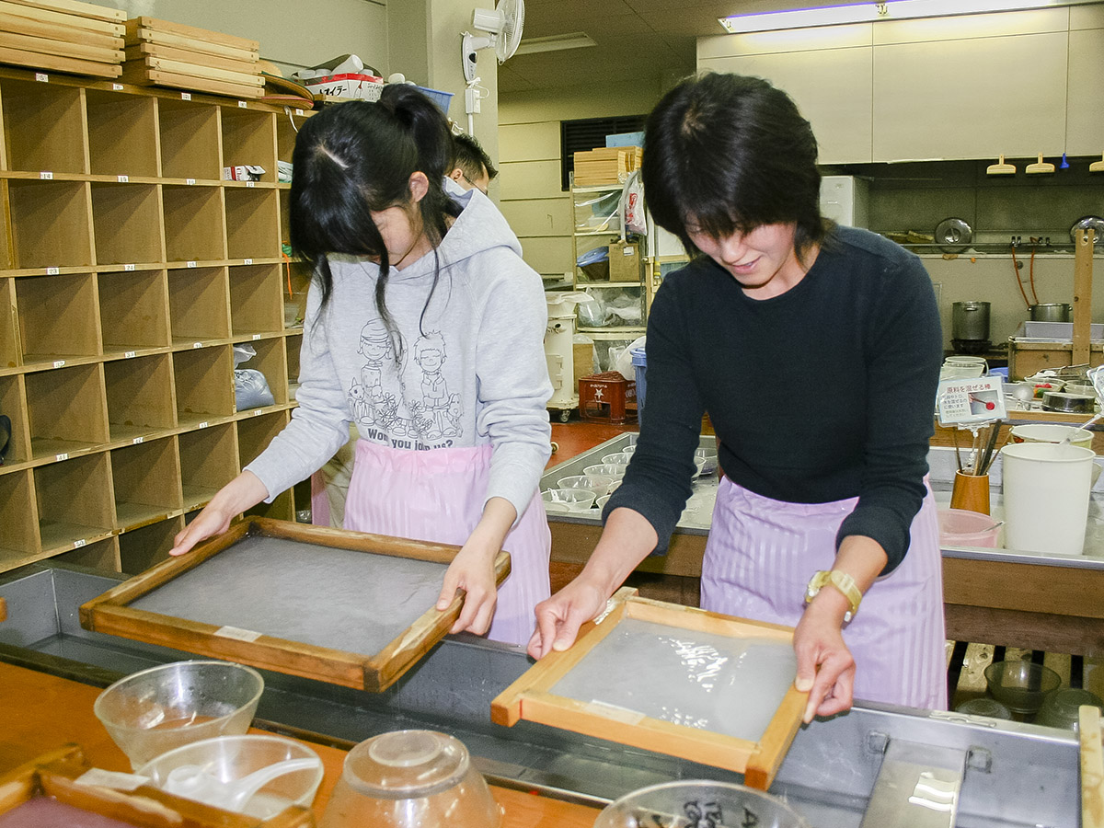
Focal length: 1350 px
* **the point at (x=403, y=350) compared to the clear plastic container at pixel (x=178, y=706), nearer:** clear plastic container at pixel (x=178, y=706)
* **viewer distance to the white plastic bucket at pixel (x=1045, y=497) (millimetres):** 2388
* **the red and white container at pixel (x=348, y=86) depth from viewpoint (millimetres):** 4114
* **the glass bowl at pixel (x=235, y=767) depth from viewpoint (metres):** 1.342
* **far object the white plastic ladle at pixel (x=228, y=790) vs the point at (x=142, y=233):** point at (x=142, y=233)
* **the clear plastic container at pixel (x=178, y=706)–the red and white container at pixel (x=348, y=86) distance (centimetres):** 294.5
